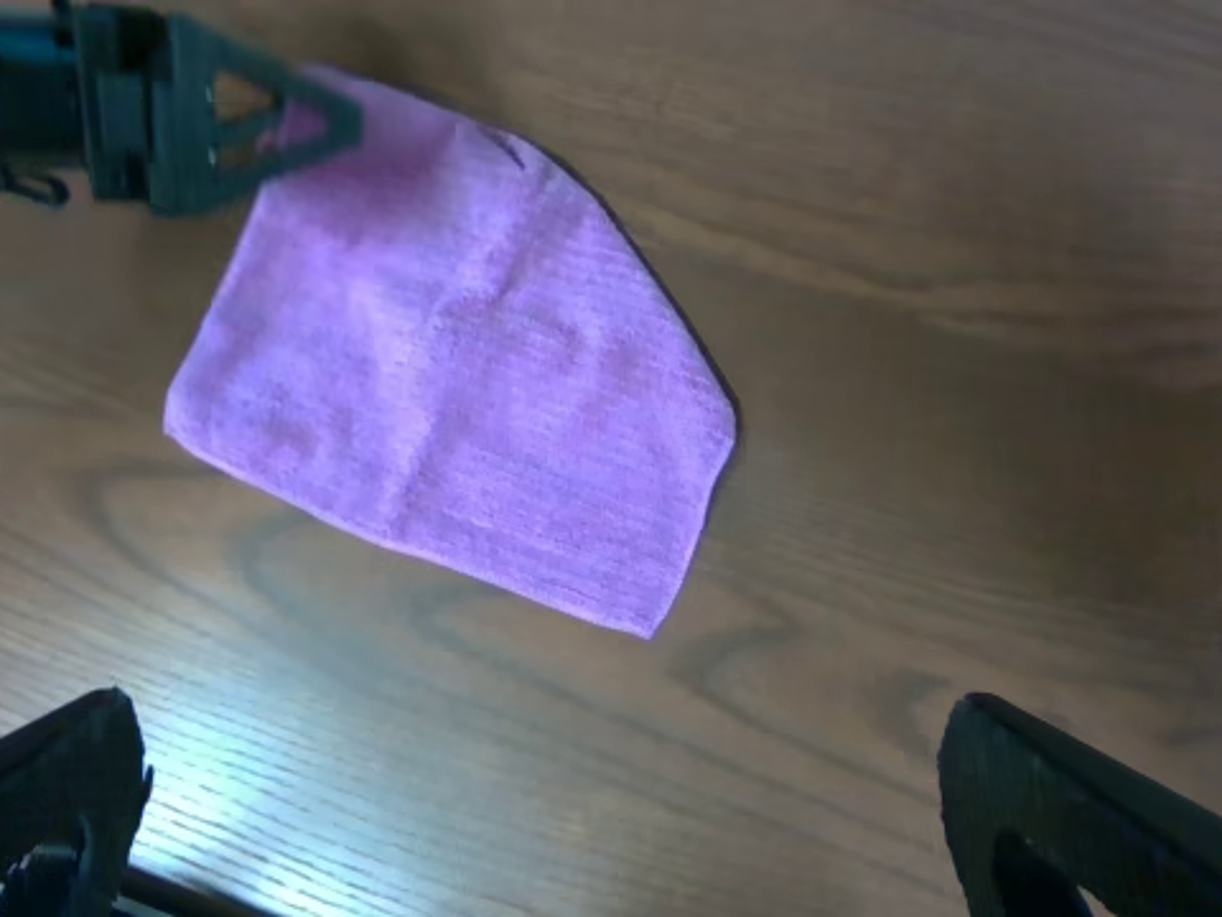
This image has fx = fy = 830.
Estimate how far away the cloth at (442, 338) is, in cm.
44.5
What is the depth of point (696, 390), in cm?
42.7
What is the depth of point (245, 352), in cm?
44.4
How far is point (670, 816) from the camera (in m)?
0.388
